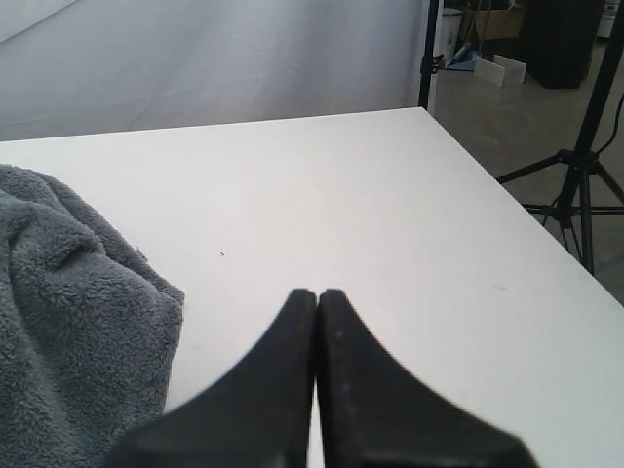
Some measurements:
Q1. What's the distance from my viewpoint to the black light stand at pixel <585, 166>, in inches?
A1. 49.6

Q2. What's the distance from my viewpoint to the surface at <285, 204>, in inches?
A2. 20.0

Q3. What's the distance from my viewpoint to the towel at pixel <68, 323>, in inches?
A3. 9.9

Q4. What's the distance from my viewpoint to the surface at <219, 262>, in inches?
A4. 16.7

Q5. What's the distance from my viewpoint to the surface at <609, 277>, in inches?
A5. 60.2

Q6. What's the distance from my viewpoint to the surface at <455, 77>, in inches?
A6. 132.9

